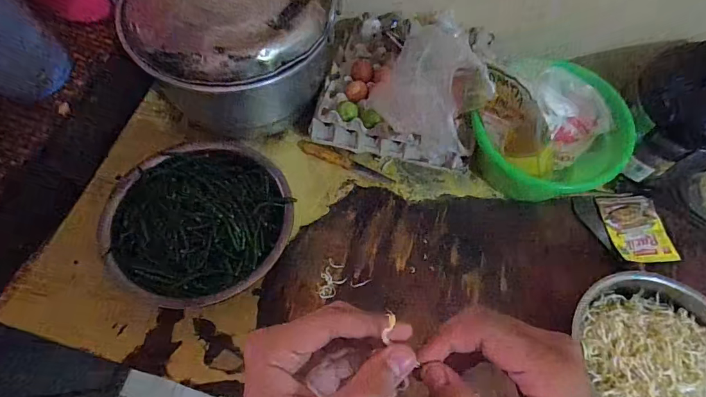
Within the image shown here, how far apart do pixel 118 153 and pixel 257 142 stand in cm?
30.9

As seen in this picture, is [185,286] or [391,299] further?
[391,299]

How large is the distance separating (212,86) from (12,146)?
1.167 feet

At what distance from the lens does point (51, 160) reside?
735 millimetres

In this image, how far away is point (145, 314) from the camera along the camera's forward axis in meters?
0.724

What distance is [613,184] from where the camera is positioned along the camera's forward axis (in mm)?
822

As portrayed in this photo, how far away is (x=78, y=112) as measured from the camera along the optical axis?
77.8cm

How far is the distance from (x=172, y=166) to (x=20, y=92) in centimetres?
25.7

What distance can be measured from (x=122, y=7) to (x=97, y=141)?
0.278 metres

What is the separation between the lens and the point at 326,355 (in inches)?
10.64

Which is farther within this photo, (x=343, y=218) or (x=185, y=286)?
(x=343, y=218)

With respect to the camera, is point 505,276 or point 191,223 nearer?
point 191,223

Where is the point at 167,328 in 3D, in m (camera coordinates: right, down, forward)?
(-0.331, 0.233, 0.731)

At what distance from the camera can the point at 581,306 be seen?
67.8 cm

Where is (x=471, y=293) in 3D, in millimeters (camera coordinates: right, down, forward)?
(217, 174, 747)

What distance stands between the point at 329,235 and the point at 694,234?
69.3 cm

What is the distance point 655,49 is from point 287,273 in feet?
2.484

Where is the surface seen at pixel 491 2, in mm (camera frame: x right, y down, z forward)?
(286, -403, 842)

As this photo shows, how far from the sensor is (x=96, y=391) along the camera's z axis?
44.69 inches

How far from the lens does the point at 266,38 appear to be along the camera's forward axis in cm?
65.2

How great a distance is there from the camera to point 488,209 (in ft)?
2.700
